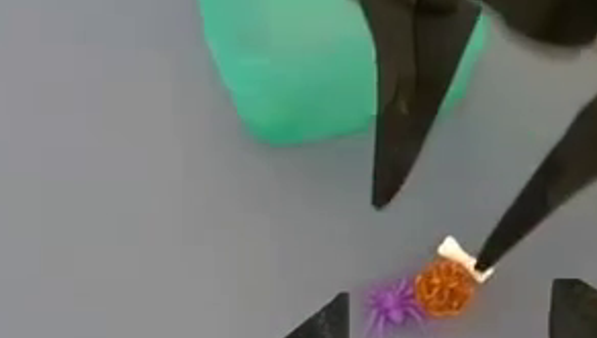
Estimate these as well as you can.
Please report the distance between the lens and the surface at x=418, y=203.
303 mm.
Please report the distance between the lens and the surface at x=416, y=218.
299 mm.
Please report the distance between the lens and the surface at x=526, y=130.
322 mm.
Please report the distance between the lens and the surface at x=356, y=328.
271 mm.
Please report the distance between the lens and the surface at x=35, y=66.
374 mm.
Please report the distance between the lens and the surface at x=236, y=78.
284 mm.
